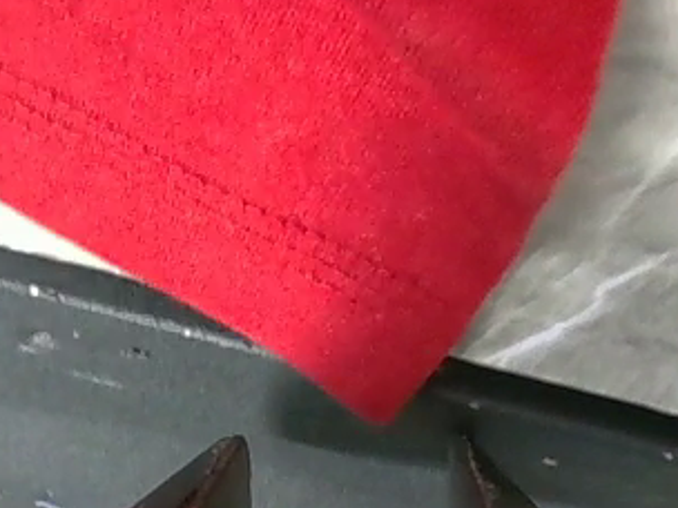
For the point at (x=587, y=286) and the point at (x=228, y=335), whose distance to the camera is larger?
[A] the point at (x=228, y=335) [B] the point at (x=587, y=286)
A
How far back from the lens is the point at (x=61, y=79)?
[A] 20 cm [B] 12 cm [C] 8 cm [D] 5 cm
B
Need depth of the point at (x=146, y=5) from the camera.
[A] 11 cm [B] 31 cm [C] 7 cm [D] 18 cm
A
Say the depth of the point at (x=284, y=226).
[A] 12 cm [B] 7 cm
A
